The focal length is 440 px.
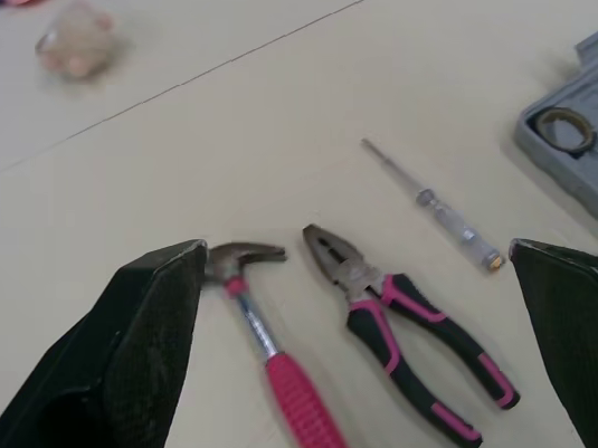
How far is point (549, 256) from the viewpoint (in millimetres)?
86

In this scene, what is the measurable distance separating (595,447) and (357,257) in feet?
0.67

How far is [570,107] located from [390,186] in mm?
156

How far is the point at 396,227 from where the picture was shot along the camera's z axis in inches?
11.63

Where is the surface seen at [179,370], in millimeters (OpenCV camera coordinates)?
(-22, 28, 85)

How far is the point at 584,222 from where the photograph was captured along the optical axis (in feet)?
0.95

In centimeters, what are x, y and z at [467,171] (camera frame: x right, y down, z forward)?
(12.3, -3.8, 31.2)

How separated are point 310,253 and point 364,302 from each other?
0.168ft

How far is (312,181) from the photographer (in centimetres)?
31.5

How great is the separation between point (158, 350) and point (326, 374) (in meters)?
0.20

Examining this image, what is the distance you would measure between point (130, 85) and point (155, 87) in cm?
2.1

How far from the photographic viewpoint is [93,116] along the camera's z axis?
0.35m

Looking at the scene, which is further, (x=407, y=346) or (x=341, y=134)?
(x=341, y=134)

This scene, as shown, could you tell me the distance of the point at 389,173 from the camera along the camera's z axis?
0.32 meters

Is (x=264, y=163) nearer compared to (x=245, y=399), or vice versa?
(x=245, y=399)

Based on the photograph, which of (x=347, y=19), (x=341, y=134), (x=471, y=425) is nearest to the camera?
(x=471, y=425)

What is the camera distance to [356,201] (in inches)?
12.04

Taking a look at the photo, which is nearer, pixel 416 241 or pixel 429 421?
pixel 429 421

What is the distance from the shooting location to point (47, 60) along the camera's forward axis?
378 mm

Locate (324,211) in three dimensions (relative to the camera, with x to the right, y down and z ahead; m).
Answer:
(0.018, -0.008, 0.303)

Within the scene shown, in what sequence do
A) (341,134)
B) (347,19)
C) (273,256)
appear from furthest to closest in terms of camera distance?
(347,19)
(341,134)
(273,256)

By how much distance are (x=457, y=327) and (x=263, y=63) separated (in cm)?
26.1

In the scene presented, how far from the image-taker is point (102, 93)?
1.181 feet
